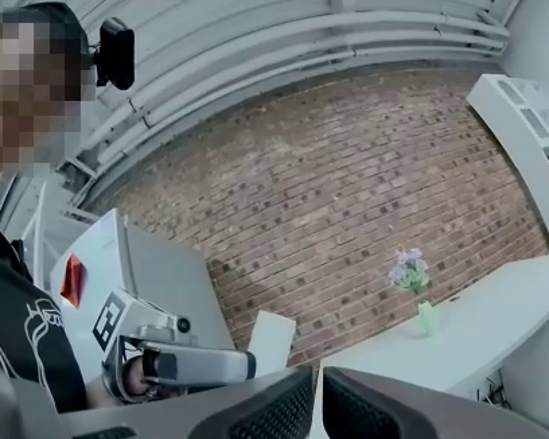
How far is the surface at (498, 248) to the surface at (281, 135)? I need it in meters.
Estimated: 1.652 m.
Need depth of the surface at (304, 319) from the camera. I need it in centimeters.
Maybe 98.2 cm.
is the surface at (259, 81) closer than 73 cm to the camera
nope
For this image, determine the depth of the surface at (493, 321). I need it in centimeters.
36.4 cm, roughly.
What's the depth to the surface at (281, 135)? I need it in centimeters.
141.5 cm.
